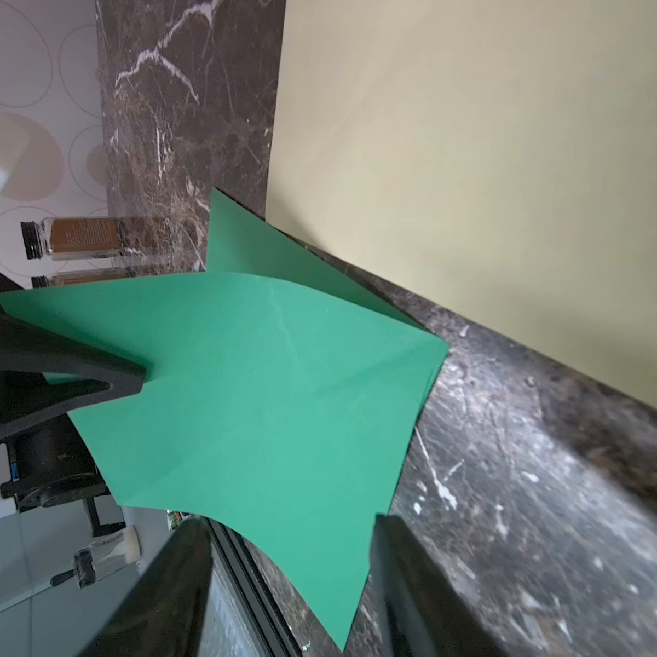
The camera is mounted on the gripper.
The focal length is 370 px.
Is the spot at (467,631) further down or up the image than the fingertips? Down.
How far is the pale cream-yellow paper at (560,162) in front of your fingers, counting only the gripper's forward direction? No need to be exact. 4 cm.
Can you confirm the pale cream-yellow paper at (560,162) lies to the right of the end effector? Yep.
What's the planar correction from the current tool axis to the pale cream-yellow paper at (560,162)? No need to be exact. Right 7 cm, then up 8 cm.
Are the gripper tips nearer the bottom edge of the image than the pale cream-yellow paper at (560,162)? Yep.
